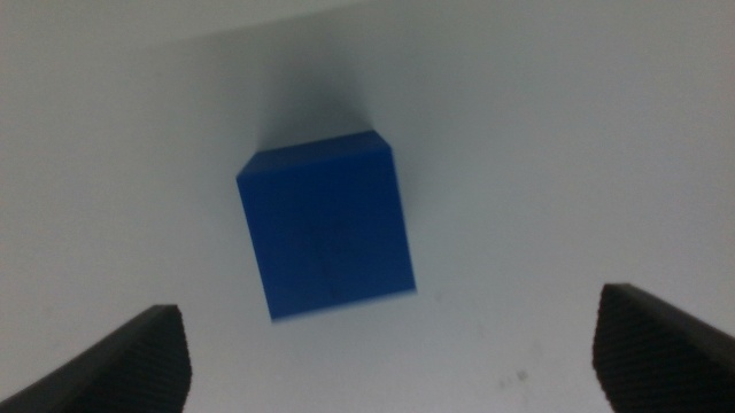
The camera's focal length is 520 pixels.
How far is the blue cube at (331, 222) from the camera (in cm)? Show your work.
True size ≈ 5.0 cm
Edge pixels: (251, 239), (401, 208)
Size in pixels = √((401 − 251)² + (239 − 208)²) = 153 px
Distance = focal length × true size / size in pixels = 520 × 5.0 / 153 = 17.0 cm
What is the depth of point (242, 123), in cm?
21.0
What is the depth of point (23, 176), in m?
0.211
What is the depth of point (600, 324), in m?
0.117
